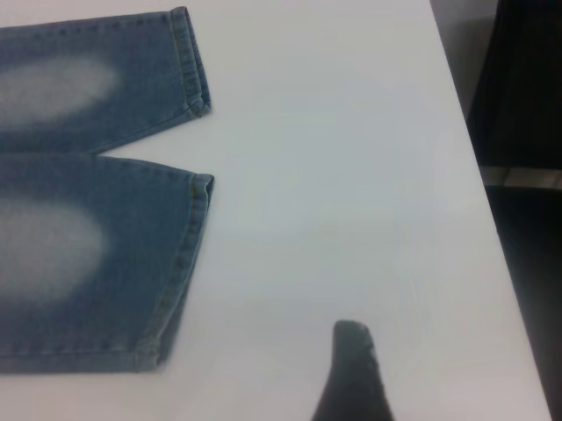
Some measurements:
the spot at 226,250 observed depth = 455 millimetres.
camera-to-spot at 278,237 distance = 459 millimetres.
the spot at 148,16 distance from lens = 617 millimetres.
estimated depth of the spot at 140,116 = 536 millimetres.
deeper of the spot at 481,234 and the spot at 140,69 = The spot at 140,69.
